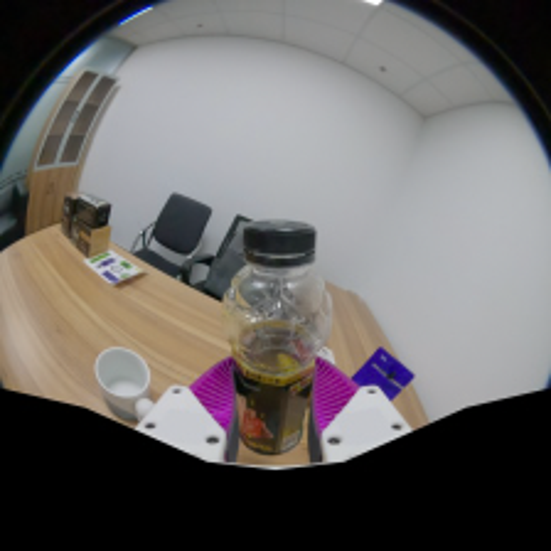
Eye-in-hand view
Operator: Which is the more faraway one, the flat card at (116, 266) or point (99, 340)?
Robot: flat card at (116, 266)
Operator: For this image, determine the depth of the purple card at (382, 375). [mm] Just the number.
Robot: 412
Operator: How much distance separates the camera from the white cup at (124, 375)? [mm] Just the number.
Robot: 263
Operator: how about the wooden table at (99, 308), is it farther than 200 mm from the camera
Answer yes or no.
Robot: Yes
Operator: Point (212, 362) and point (193, 175): which of them is farther from the lens?
Robot: point (193, 175)
